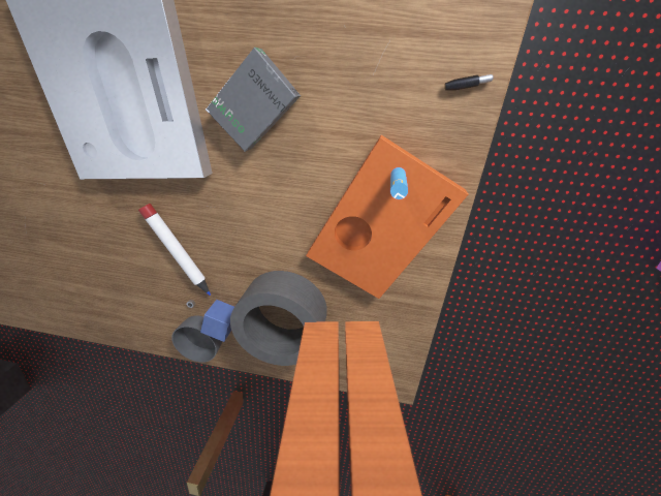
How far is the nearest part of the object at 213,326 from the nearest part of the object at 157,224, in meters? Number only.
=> 0.012
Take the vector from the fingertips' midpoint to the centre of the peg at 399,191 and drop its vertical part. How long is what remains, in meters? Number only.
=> 0.023
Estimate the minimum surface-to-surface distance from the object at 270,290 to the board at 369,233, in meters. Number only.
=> 0.037
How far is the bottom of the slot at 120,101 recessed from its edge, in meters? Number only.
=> 0.013
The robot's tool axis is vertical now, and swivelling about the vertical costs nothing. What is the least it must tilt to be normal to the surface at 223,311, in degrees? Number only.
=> 90
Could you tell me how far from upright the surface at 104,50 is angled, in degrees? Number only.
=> 90
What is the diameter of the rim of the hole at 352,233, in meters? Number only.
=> 0.039
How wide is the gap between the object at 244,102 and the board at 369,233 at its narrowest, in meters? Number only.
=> 0.082
